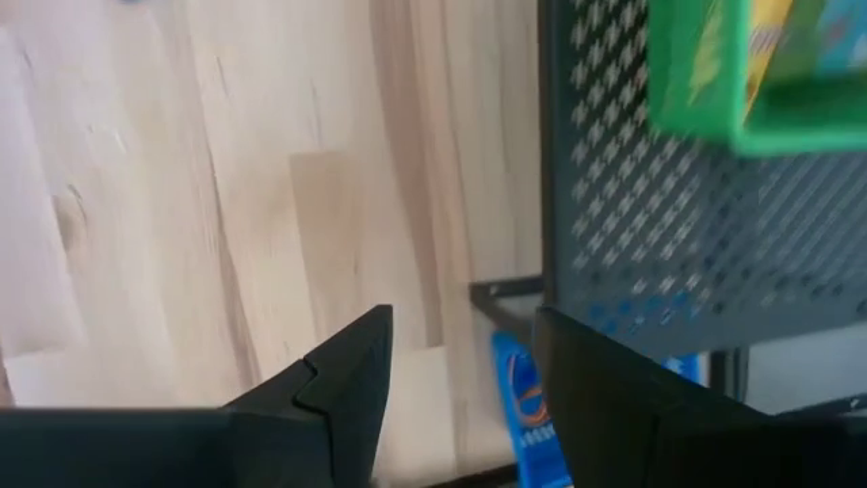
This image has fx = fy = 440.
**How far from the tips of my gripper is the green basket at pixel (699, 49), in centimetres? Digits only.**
13.3

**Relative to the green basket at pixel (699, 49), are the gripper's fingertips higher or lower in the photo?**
lower

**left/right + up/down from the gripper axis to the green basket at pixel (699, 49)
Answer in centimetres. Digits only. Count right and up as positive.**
[8.6, 6.7]

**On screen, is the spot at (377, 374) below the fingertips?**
yes

